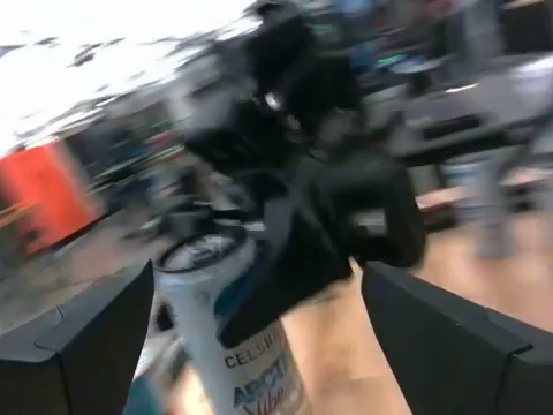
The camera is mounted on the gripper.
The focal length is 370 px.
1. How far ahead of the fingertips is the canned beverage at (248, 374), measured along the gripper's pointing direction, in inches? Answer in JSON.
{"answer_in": 2.3}
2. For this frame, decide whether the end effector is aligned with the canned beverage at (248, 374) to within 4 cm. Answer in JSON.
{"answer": false}
